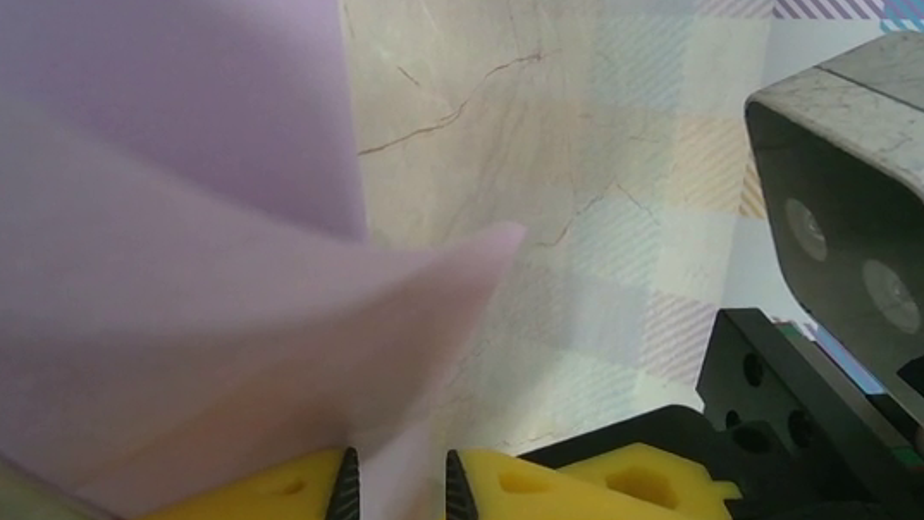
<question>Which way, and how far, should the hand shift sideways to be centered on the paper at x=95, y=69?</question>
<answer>left: 1.1 inches</answer>
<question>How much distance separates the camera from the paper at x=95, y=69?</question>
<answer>2.4 inches</answer>
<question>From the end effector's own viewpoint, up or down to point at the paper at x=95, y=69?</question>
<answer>up</answer>
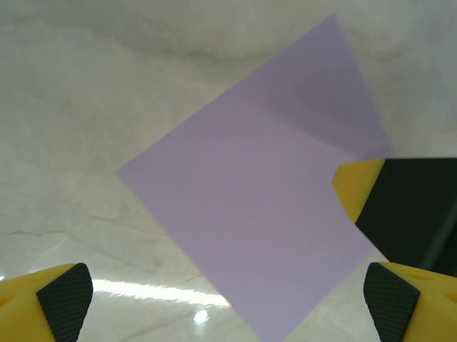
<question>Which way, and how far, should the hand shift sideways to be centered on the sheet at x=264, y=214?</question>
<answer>right: 1.2 inches</answer>
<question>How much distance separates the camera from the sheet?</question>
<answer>8.4 inches</answer>
